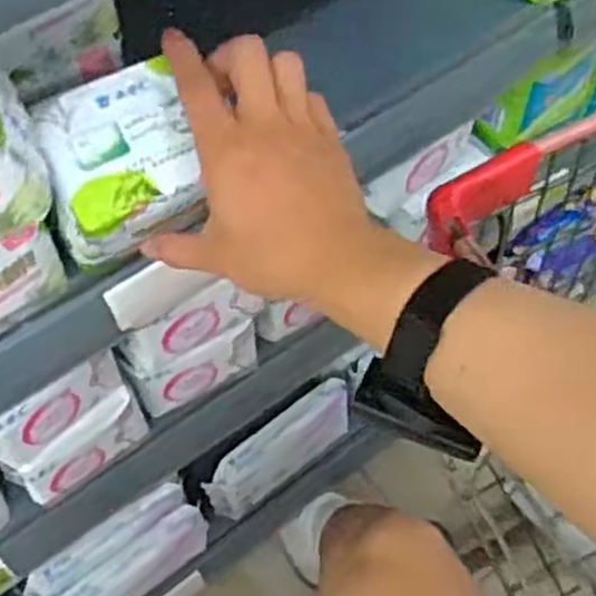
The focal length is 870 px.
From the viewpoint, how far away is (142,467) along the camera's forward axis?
30.07 inches

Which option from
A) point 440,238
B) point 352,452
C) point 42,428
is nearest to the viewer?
point 440,238

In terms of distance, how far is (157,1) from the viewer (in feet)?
2.12

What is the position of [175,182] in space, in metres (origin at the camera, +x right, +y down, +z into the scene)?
(-0.067, -0.063, 0.479)

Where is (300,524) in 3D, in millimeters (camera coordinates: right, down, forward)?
(2, 264, 1003)

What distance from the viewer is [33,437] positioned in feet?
2.04

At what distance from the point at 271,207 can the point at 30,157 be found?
12.2 centimetres

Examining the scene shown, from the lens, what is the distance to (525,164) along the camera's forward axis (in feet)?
1.73

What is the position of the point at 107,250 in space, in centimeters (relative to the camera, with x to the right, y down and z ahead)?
(-11.0, -2.7, 50.1)

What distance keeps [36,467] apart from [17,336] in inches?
6.30

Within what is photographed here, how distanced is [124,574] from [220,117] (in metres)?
0.55

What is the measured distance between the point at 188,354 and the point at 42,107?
0.28m

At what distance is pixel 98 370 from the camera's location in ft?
2.10

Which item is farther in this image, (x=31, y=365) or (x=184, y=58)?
(x=31, y=365)

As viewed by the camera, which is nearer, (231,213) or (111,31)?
(231,213)

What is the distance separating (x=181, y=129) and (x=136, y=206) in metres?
0.05

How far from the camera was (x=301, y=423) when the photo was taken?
0.94 m

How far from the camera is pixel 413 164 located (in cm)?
74.2

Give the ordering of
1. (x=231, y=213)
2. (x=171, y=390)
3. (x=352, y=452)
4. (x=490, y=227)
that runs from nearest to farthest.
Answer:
(x=231, y=213) → (x=171, y=390) → (x=490, y=227) → (x=352, y=452)

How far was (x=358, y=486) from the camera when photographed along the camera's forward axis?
3.722 feet

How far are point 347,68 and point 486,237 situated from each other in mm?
255

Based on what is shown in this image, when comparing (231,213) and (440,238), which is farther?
(440,238)

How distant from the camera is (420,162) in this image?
29.21 inches
